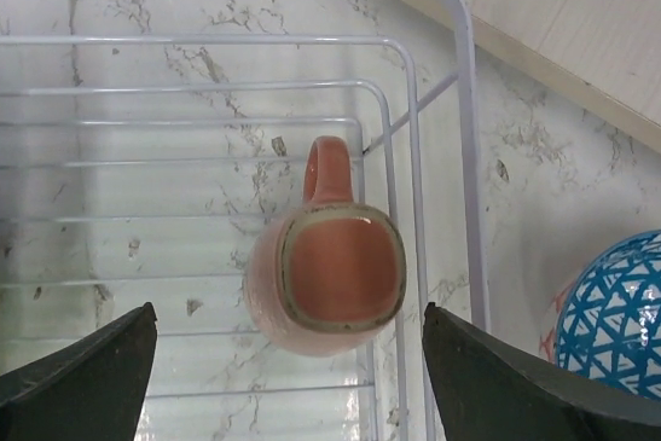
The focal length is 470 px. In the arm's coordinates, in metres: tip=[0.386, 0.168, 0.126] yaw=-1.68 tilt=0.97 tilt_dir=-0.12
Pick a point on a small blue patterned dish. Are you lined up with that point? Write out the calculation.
Small blue patterned dish: pixel (628, 313)
Where the gripper would land if lowered vertically: (287, 319)
Gap right in the picture ≈ 0.187 m
Gap up in the picture ≈ -0.002 m
Picture right, in the arm's axes = (cos(yaw), sin(yaw)) = (cos(-1.68), sin(-1.68)) = (-0.109, -0.994)
Picture up, in the arm's axes = (-sin(yaw), cos(yaw)) = (0.994, -0.109)
Move = gap right × picture right + gap up × picture up = 0.187 × (-0.109, -0.994) + (-0.002) × (0.994, -0.109) = (-0.022, -0.186) m
Target = tip + move = (0.386, 0.168) + (-0.022, -0.186) = (0.364, -0.018) m
Length of the move = √((-0.022)² + (-0.186)²) = 0.187 m
Lined up (within 0.02 m)? 0.187 ≥ 0.02, so no
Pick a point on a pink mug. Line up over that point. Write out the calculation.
Pink mug: pixel (326, 265)
Where the gripper would land if lowered vertically: (287, 319)
Gap right in the picture ≈ 0.012 m
Gap up in the picture ≈ 0.017 m
Picture right, in the arm's axes = (cos(yaw), sin(yaw)) = (cos(-1.68), sin(-1.68)) = (-0.109, -0.994)
Picture up, in the arm's axes = (-sin(yaw), cos(yaw)) = (0.994, -0.109)
Move = gap right × picture right + gap up × picture up = 0.012 × (-0.109, -0.994) + 0.017 × (0.994, -0.109) = (0.016, -0.014) m
Target = tip + move = (0.386, 0.168) + (0.016, -0.014) = (0.402, 0.154) m
Length of the move = √(0.016² + (-0.014)²) = 0.021 m
Lined up already (within 0.02 m)? 0.021 ≥ 0.02, so no
